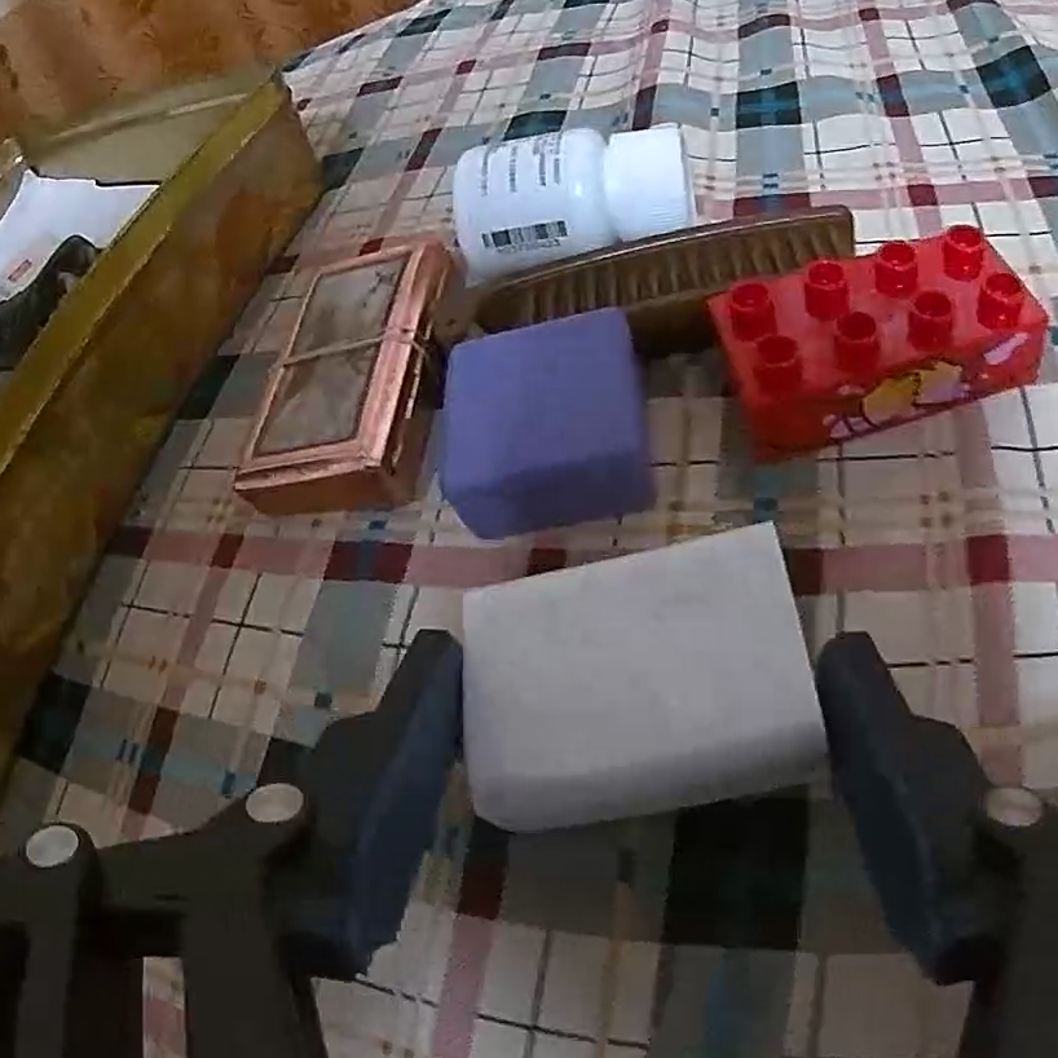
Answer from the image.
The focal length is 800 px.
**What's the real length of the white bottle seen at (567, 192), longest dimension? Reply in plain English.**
Probably 5.6 centimeters.

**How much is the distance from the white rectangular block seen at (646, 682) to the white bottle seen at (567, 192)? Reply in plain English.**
roughly 11.5 centimeters

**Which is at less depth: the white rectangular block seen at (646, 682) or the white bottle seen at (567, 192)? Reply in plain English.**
the white rectangular block

